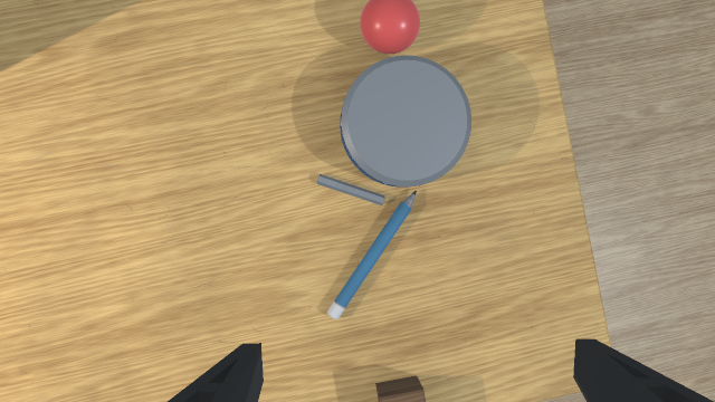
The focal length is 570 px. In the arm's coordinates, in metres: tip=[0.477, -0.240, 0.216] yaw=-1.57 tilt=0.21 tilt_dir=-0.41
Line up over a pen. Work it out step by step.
Pen: pixel (371, 257)
Spot straight below the gripper: (351, 242)
Gap right in the image: about 0.013 m
Gap up in the image: about -0.009 m
Image right, in the arm's axes = (cos(yaw), sin(yaw)) = (cos(-1.57), sin(-1.57)) = (0.001, -1.000)
Image up, in the arm's axes = (-sin(yaw), cos(yaw)) = (1.000, 0.001)
Move = gap right * image right + gap up * image up = 0.013 * (0.001, -1.000) + (-0.009) * (1.000, 0.001) = (-0.009, -0.013) m
New position = tip + move = (0.477, -0.240) + (-0.009, -0.013) = (0.468, -0.253) m
Length of the move = sqrt((-0.009)^2 + (-0.013)^2) = 0.016 m
Already lined up (within 0.02 m)? 0.016 < 0.02, so yes
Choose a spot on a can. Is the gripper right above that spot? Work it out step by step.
Can: pixel (406, 121)
Spot straight below the gripper: (351, 242)
Gap right in the image: about 0.035 m
Gap up in the image: about 0.081 m
Image right, in the arm's axes = (cos(yaw), sin(yaw)) = (cos(-1.57), sin(-1.57)) = (0.001, -1.000)
Image up, in the arm's axes = (-sin(yaw), cos(yaw)) = (1.000, 0.001)
Move = gap right * image right + gap up * image up = 0.035 * (0.001, -1.000) + 0.081 * (1.000, 0.001) = (0.081, -0.035) m
New position = tip + move = (0.477, -0.240) + (0.081, -0.035) = (0.558, -0.275) m
Length of the move = sqrt(0.081^2 + (-0.035)^2) = 0.088 m
Lined up (within 0.02 m)? 0.088 >= 0.02, so no
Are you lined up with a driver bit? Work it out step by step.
Driver bit: pixel (351, 189)
Spot straight below the gripper: (351, 242)
Gap right in the image: about 0.000 m
Gap up in the image: about 0.038 m
Image right, in the arm's axes = (cos(yaw), sin(yaw)) = (cos(-1.57), sin(-1.57)) = (0.001, -1.000)
Image up, in the arm's axes = (-sin(yaw), cos(yaw)) = (1.000, 0.001)
Move = gap right * image right + gap up * image up = 0.000 * (0.001, -1.000) + 0.038 * (1.000, 0.001) = (0.038, 0.000) m
New position = tip + move = (0.477, -0.240) + (0.038, 0.000) = (0.515, -0.240) m
Length of the move = sqrt(0.038^2 + 0.000^2) = 0.038 m
Lined up (within 0.02 m)? 0.038 >= 0.02, so no
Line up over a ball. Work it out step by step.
Ball: pixel (390, 25)
Spot straight below the gripper: (351, 242)
Gap right in the image: about 0.025 m
Gap up in the image: about 0.140 m
Image right, in the arm's axes = (cos(yaw), sin(yaw)) = (cos(-1.57), sin(-1.57)) = (0.001, -1.000)
Image up, in the arm's axes = (-sin(yaw), cos(yaw)) = (1.000, 0.001)
Move = gap right * image right + gap up * image up = 0.025 * (0.001, -1.000) + 0.140 * (1.000, 0.001) = (0.140, -0.025) m
New position = tip + move = (0.477, -0.240) + (0.140, -0.025) = (0.617, -0.265) m
Length of the move = sqrt(0.140^2 + (-0.025)^2) = 0.142 m
Already lined up (within 0.02 m)? 0.142 >= 0.02, so no
